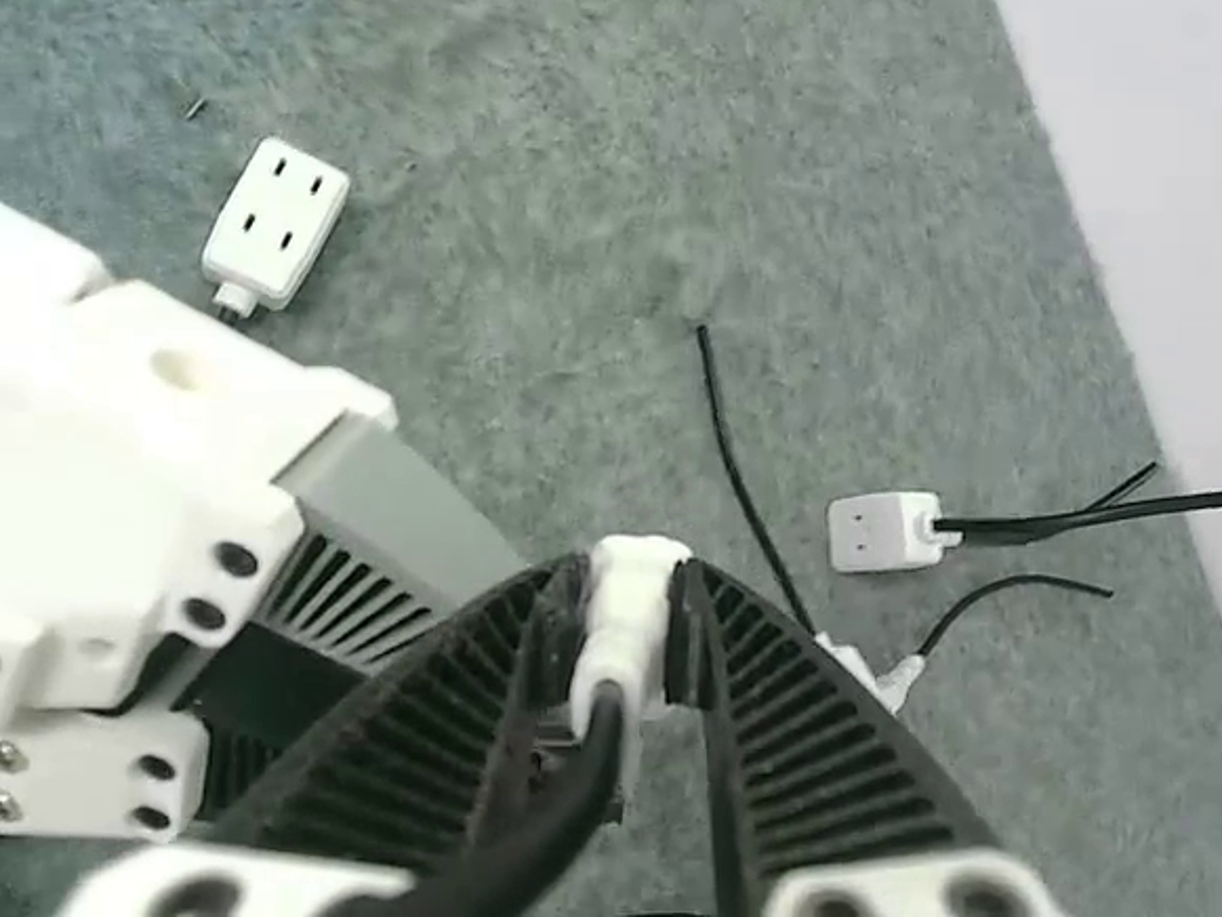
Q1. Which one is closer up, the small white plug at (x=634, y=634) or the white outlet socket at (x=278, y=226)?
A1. small white plug

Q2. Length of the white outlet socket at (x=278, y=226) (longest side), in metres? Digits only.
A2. 0.056

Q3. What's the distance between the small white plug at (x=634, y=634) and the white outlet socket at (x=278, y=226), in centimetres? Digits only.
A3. 24.1

